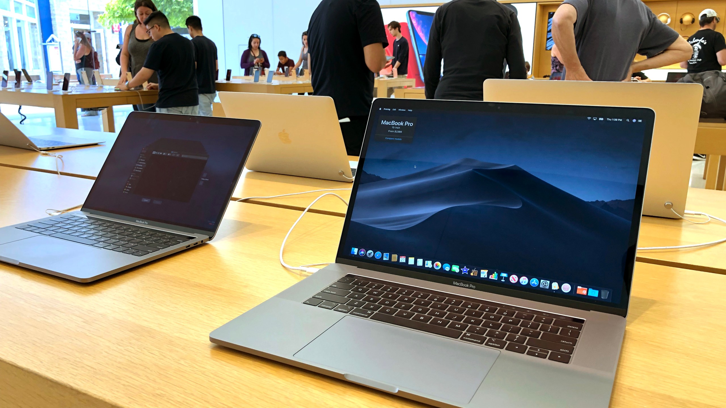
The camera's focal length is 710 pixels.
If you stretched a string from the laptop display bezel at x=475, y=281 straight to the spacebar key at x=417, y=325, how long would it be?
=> roughly 10.1 centimetres
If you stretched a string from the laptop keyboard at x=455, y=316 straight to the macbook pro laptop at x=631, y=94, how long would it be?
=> roughly 48.9 centimetres
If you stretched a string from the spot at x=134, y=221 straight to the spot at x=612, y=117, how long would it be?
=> roughly 64.0 centimetres
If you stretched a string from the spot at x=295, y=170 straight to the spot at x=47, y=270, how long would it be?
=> roughly 62.2 centimetres
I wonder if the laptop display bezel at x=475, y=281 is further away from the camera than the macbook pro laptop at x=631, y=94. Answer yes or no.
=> no
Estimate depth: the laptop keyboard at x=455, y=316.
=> roughly 70.6 centimetres
